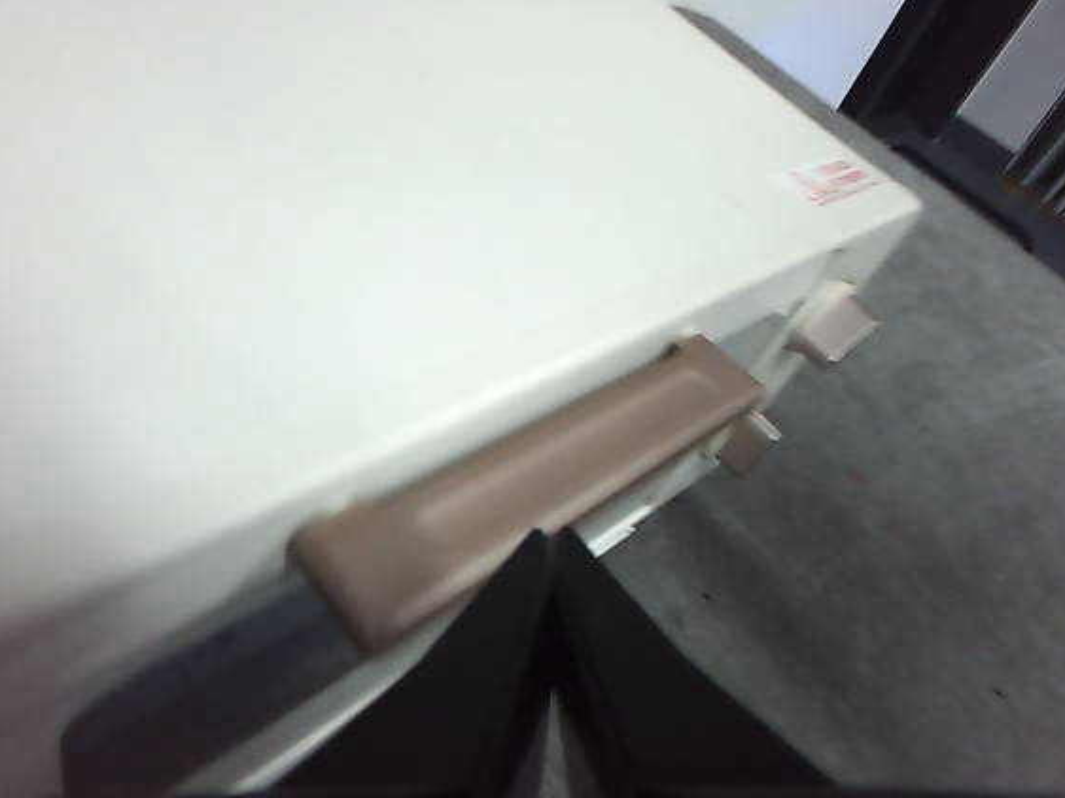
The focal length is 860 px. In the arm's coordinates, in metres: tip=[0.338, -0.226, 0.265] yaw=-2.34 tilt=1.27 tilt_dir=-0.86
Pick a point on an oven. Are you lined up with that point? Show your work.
Oven: pixel (349, 229)
Going straight down, the gripper lands at: (500, 678)
Error right in the picture ≈ -0.047 m
Error up in the picture ≈ 0.105 m
Picture right, in the arm's axes = (cos(yaw), sin(yaw)) = (cos(-2.34), sin(-2.34)) = (-0.696, -0.718)
Picture up, in the arm's axes = (-sin(yaw), cos(yaw)) = (0.718, -0.696)
Move = error right * picture right + error up * picture up = -0.047 * (-0.696, -0.718) + 0.105 * (0.718, -0.696) = (0.108, -0.039) m
Target = tip + move = (0.338, -0.226) + (0.108, -0.039) = (0.446, -0.265) m
Distance to move = sqrt(0.108^2 + (-0.039)^2) = 0.115 m
Lined up (within 0.02 m)? 0.115 >= 0.02, so no
